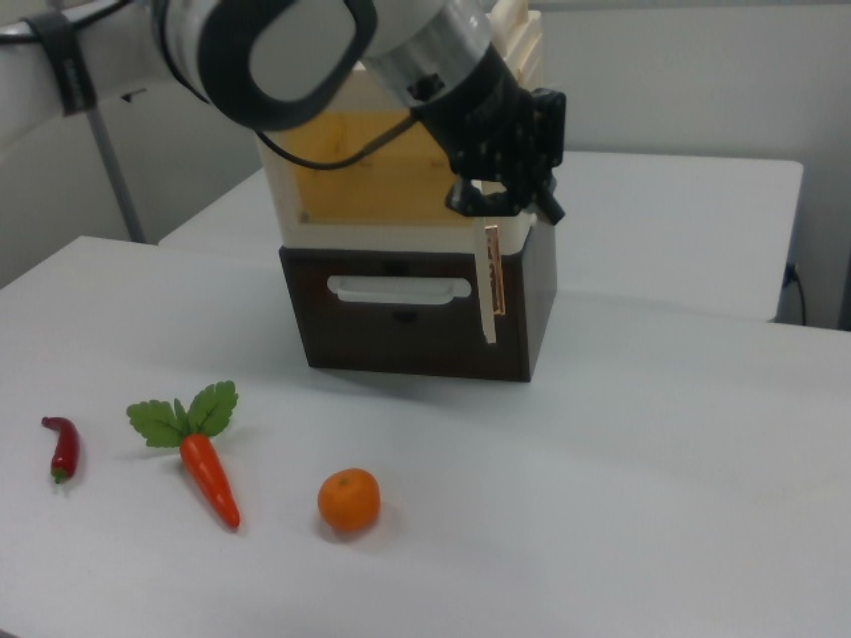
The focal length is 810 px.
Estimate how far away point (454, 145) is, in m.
0.59
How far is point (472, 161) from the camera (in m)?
0.61
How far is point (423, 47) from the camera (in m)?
0.52
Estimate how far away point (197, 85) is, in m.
0.49
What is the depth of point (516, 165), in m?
0.64
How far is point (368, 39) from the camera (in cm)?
49.3
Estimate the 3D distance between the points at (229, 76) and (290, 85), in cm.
3.5
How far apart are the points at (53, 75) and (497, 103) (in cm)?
29.4
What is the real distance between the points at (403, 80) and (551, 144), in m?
0.16
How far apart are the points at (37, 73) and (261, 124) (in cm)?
15.0
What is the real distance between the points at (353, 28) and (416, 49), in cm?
5.6
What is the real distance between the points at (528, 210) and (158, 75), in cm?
30.6
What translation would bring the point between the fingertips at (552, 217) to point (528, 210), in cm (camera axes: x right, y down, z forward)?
-2.3, -0.3, -1.8
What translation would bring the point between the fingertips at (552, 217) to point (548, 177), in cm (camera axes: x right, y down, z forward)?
-0.9, -2.8, -3.7
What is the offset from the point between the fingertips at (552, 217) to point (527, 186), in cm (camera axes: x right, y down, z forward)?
-2.8, -1.9, -4.6
